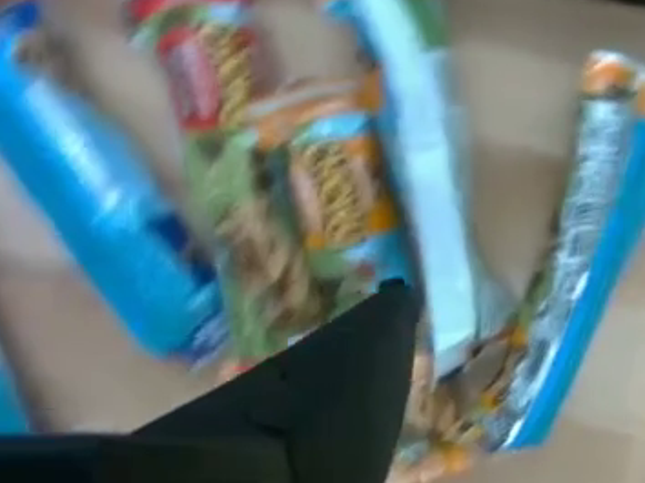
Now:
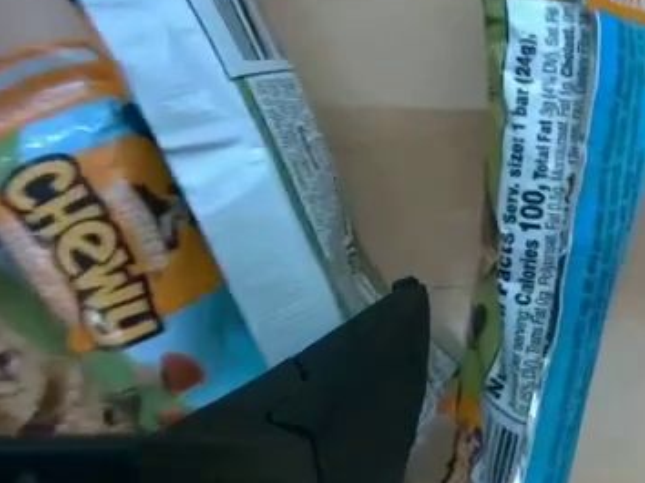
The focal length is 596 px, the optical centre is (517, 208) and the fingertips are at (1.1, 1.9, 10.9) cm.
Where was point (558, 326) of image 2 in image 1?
[586, 283]
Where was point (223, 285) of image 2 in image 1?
[406, 226]
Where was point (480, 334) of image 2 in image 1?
[535, 288]
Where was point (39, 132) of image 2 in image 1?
[325, 124]
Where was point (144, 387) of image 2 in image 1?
[346, 274]
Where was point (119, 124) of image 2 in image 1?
[365, 128]
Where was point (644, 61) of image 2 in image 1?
out of view
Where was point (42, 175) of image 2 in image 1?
[323, 148]
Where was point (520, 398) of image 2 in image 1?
[555, 323]
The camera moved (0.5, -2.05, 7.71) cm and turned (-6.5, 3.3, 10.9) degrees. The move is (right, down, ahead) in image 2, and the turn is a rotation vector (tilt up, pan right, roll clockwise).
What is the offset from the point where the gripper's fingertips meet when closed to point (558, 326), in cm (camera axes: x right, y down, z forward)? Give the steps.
Match in image 1: (586, 283)
Lens distortion: small
Without the rotation = (586, 283) rotated by (6.5, -3.3, -10.9) degrees = (558, 204)
Parallax in y = 204 - 326 = -122 px
Pixels from centre = 204 - 208 = -4 px
Depth = (focal length × move down - pixels from centre × move ahead) / parallax = (596 × (-2.05) - (-4) × 7.71) / (-122) = (-1221.8 - (-30.84)) / (-122) = -1190.96 / (-122) = 9.8 cm
Right of the camera = (x - centre x) × depth / focal length = (558 - 517) × 9.8 / 596 = 0.7 cm
Down from the camera = (y - centre y) × depth / focal length = (326 - 208) × 9.8 / 596 = 1.9 cm
Offset = (right, down, depth) - fingertips = (0.7, 1.9, 9.8) - (1.1, 1.9, 10.9) = (-0.4, 0.0, -1.1) cm
Between the fingers? yes
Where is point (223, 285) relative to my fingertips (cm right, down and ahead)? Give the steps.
Match in image 1: (406, 226)
Lens distortion: small
Without the rotation = (406, 226) rotated by (6.5, -3.3, -10.9) degrees = (369, 183)
Parallax in x = 369 - 223 = 146 px
Pixels from centre = 369 - 517 = -148 px
Depth = (focal length × move right - pixels from centre × move ahead) / parallax = (596 × 0.5 - (-148) × 7.71) / 146 = (298 - (-1141.08)) / 146 = 1439.08 / 146 = 9.9 cm
Right of the camera = (x - centre x) × depth / focal length = (223 - 517) × 9.9 / 596 = -4.9 cm
Down from the camera = (y - centre y) × depth / focal length = (285 - 208) × 9.9 / 596 = 1.3 cm
Offset = (right, down, depth) - fingertips = (-4.9, 1.3, 9.9) - (1.1, 1.9, 10.9) = (-6.0, -0.6, -1.0) cm
Between the fingers? no
